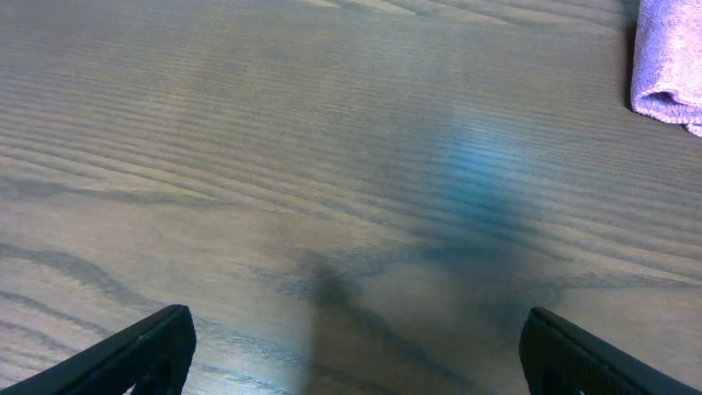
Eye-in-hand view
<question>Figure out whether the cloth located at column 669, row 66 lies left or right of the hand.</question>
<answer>right</answer>
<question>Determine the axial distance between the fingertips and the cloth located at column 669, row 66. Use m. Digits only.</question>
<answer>0.158</answer>
